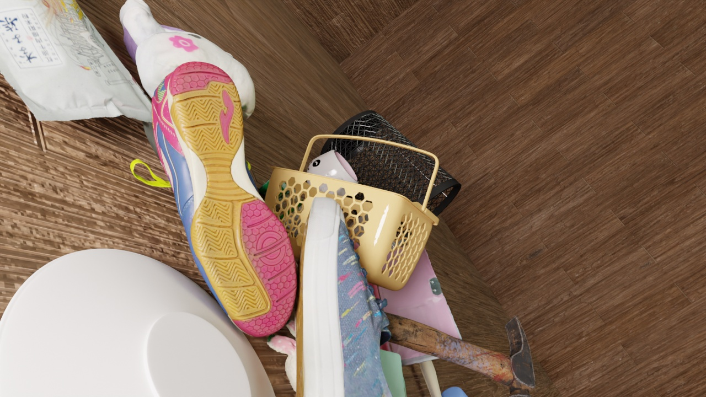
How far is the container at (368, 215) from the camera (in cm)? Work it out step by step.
Opposite edges: (265, 198), (430, 198)
True size ≈ 19.5 cm
Apparent size = 430 − 265 = 165 px
Focal length ≈ 510 px
Distance = focal length × true size ÷ apparent size = 510 × 19.5 ÷ 165 = 60.3 cm
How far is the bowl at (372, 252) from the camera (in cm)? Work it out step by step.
Opposite edges: (386, 205), (393, 289)
True size ≈ 14.2 cm
Apparent size = √((393 − 386)² + (289 − 205)²) = 84 px
Distance = focal length × true size ÷ apparent size = 510 × 14.2 ÷ 84 = 86.2 cm
